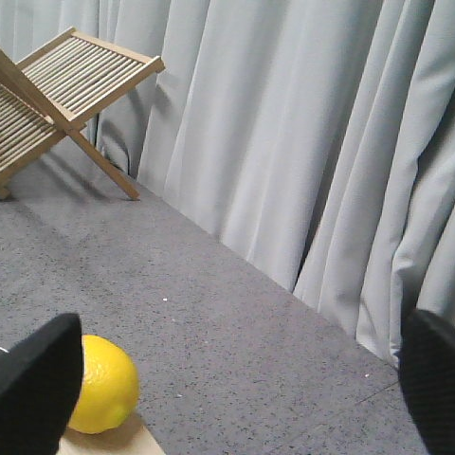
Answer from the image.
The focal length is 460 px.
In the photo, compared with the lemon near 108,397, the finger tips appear higher.
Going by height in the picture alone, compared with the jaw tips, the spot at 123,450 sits lower.
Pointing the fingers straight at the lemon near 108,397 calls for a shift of 100mm left and 169mm down.
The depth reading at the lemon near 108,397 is 337mm.
